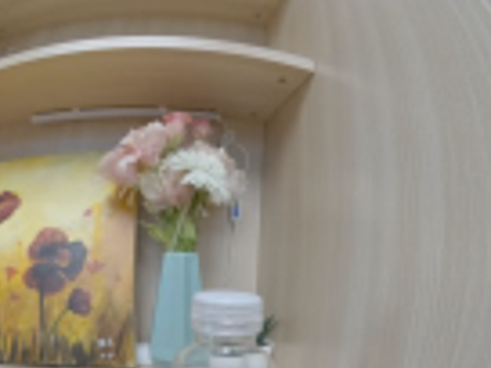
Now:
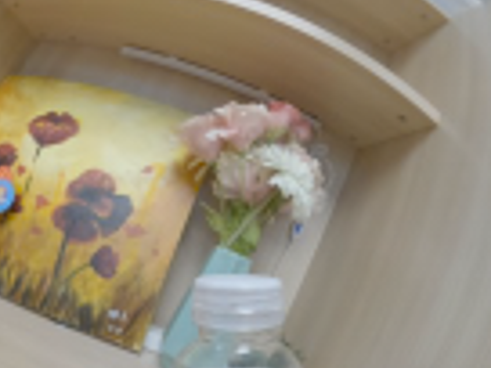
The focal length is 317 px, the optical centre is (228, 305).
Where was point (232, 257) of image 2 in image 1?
[180, 257]
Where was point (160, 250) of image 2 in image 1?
[122, 275]
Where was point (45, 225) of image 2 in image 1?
[20, 290]
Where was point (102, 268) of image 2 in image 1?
[79, 308]
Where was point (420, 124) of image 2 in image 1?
[299, 78]
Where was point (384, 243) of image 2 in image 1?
[304, 193]
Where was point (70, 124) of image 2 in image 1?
[12, 199]
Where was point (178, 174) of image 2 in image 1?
[114, 206]
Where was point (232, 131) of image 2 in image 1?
[138, 154]
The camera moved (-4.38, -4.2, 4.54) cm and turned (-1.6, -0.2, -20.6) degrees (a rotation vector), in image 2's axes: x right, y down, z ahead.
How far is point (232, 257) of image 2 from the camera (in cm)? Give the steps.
Same point in image 1: (180, 257)
Lens distortion: small
With the camera's turn undone = (180, 257) rotated by (1.6, 0.2, 20.6) degrees = (202, 234)
Shift in x = 202 - 232 = -30 px
Pixels from centre = 202 - 228 = -26 px
Depth = (focal length × move right - pixels from centre × move ahead) / shift = (317 × (-4.38) - (-26) × 4.54) / (-30) = (-1388.46 - (-118.04)) / (-30) = -1270.42 / (-30) = 42.3 cm
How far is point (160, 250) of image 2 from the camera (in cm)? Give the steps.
Same point in image 1: (122, 275)
Lens distortion: too large to triangulate
Depth ≈ 46.7 cm
